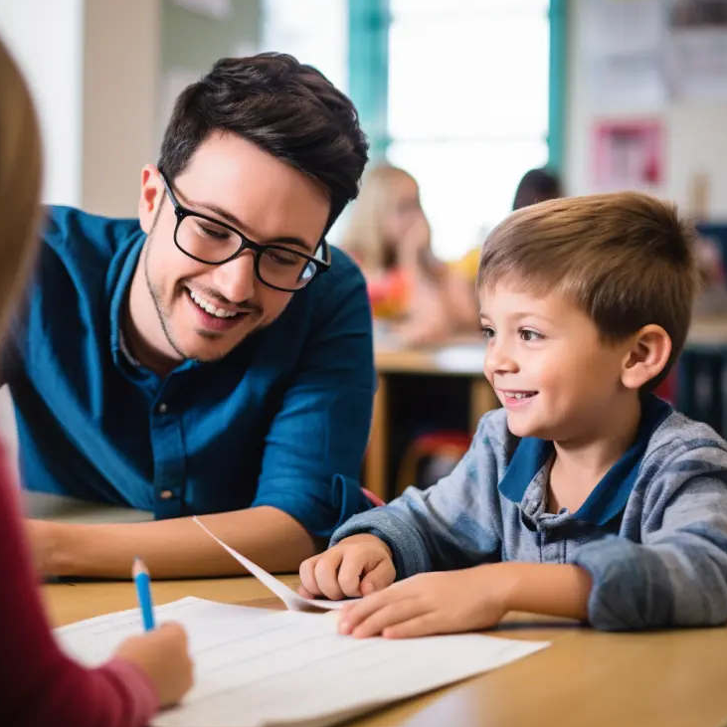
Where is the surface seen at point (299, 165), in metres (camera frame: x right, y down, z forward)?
(-0.07, -0.21, 1.19)

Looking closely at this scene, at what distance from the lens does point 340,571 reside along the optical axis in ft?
3.26

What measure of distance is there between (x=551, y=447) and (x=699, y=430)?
17cm

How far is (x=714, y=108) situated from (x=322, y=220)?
228 inches

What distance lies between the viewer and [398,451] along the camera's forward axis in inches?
151

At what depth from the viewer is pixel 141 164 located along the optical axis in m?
2.65

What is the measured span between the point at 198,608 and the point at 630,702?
0.37 meters

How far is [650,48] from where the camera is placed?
263 inches

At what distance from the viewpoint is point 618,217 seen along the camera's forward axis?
113 cm

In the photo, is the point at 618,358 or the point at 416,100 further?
the point at 416,100

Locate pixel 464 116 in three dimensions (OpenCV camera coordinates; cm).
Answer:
(62, -151, 683)

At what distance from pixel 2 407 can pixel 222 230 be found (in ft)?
1.79

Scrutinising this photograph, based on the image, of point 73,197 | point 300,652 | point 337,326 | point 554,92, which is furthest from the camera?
point 554,92

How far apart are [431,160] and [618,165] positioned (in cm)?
114

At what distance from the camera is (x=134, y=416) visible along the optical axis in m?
1.36

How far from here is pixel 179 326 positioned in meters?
1.25

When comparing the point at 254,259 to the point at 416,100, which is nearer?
the point at 254,259

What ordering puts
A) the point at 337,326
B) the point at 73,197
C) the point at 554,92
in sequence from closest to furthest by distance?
1. the point at 337,326
2. the point at 73,197
3. the point at 554,92

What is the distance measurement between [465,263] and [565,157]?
7.77 feet

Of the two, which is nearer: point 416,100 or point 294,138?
point 294,138

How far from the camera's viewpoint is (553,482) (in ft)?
3.75

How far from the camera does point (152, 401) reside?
135cm

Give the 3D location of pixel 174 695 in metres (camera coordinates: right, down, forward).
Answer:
(-0.11, 0.19, 0.65)
